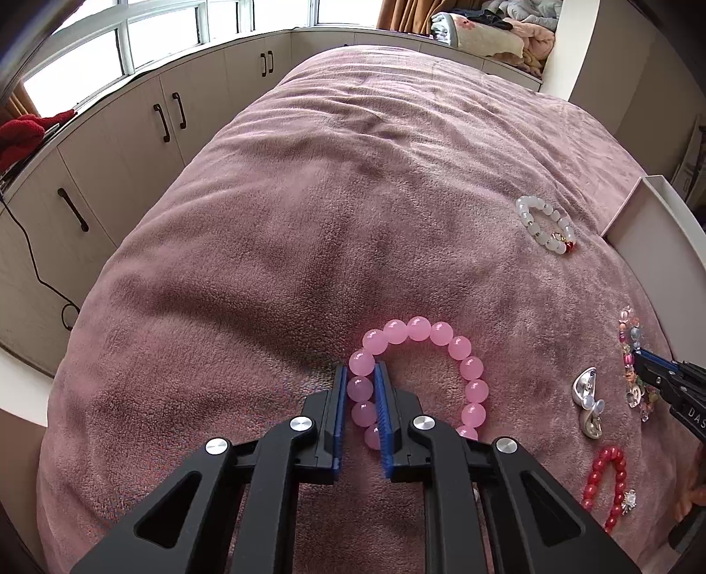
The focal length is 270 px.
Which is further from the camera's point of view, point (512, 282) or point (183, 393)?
point (512, 282)

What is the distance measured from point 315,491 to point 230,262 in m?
0.12

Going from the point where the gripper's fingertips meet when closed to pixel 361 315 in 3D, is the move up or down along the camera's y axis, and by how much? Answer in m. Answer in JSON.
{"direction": "up", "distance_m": 0.030}

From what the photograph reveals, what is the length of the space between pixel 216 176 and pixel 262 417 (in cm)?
17.9

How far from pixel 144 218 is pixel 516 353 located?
277 mm

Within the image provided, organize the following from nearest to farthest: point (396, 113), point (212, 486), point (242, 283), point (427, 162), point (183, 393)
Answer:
point (212, 486) < point (183, 393) < point (242, 283) < point (427, 162) < point (396, 113)

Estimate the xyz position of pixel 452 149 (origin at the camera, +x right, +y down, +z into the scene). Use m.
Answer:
(0.090, -0.145, 0.212)

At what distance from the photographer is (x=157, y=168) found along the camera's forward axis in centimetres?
53.1

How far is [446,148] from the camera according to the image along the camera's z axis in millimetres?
211

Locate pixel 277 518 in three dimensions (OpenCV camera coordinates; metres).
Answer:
(-0.017, 0.048, 0.045)

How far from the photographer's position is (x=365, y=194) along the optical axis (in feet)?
0.54

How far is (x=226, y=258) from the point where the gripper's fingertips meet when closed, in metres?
0.09

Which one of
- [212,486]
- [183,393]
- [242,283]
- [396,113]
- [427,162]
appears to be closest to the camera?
[212,486]

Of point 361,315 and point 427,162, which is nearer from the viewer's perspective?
point 361,315

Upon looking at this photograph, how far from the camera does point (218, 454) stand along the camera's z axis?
2.47 inches

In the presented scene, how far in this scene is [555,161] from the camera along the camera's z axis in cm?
25.2

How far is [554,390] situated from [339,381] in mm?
121

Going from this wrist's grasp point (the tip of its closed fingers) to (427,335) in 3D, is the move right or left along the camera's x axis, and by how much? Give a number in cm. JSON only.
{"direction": "right", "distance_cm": 3.4}

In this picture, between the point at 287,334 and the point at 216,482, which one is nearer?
the point at 216,482

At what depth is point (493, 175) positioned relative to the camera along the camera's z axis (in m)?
0.20

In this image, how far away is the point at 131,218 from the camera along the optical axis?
1.625 feet

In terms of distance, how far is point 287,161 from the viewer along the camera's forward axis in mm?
180

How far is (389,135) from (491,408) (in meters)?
0.23

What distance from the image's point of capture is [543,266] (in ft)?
0.51

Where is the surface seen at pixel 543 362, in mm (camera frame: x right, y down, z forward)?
(107, 33, 125)

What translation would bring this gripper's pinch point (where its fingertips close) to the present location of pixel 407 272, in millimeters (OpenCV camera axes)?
(27, -52, 10)

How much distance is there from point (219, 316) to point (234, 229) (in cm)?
5.5
